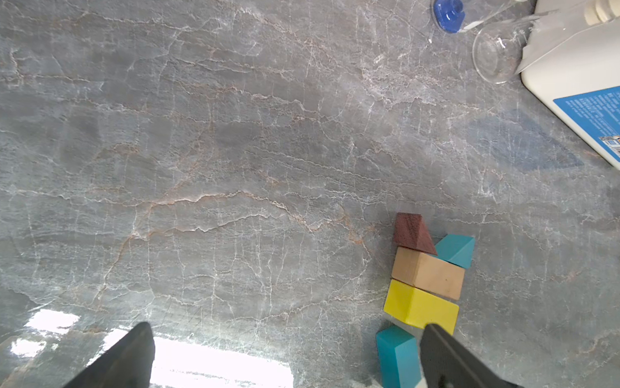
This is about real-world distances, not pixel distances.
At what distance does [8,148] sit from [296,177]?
0.623 feet

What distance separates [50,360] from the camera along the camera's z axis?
159 mm

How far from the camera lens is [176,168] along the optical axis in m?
0.19

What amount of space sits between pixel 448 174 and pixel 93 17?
0.34 m

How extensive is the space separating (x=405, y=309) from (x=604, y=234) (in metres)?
0.42

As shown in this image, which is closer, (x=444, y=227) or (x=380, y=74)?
(x=380, y=74)

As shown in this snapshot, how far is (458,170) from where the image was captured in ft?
1.05

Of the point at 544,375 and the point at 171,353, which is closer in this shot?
the point at 171,353

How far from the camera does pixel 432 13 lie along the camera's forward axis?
12.02 inches

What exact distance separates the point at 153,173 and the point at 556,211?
495 mm

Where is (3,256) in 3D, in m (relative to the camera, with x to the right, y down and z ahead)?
(-0.183, 0.035, 0.148)

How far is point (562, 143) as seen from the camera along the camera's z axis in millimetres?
415

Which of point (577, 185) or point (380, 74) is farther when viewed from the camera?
point (577, 185)

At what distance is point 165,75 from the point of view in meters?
0.19

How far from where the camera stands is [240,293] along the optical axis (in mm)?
213

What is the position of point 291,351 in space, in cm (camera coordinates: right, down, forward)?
(-1.7, 12.1, 23.2)

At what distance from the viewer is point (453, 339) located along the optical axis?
8.8cm
